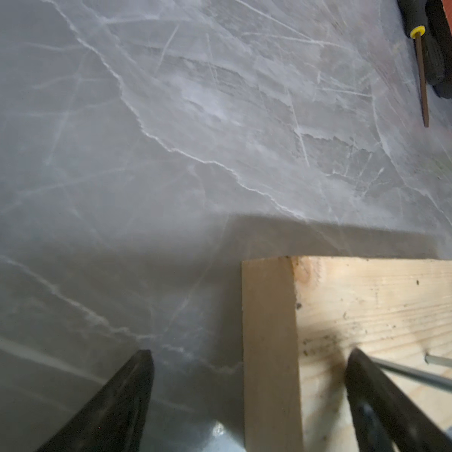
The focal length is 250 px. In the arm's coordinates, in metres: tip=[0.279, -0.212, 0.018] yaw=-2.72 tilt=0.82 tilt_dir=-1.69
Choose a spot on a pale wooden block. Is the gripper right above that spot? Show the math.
Pale wooden block: at (399, 308)
Spot straight below the gripper: (221, 351)
Offset right in the picture ≈ 0.075 m
Offset up in the picture ≈ 0.017 m
Picture right, in the arm's axes = (cos(yaw), sin(yaw)) = (cos(-2.72), sin(-2.72)) = (-0.912, -0.409)
Picture up, in the arm's axes = (-sin(yaw), cos(yaw)) = (0.409, -0.912)
Move = offset right · picture right + offset up · picture up = 0.075 · (-0.912, -0.409) + 0.017 · (0.409, -0.912) = (-0.061, -0.046) m
Target = tip + move = (0.279, -0.212) + (-0.061, -0.046) = (0.218, -0.258) m
Length of the move = √((-0.061)² + (-0.046)²) = 0.076 m
Lined up (within 0.02 m)? 0.076 ≥ 0.02, so no
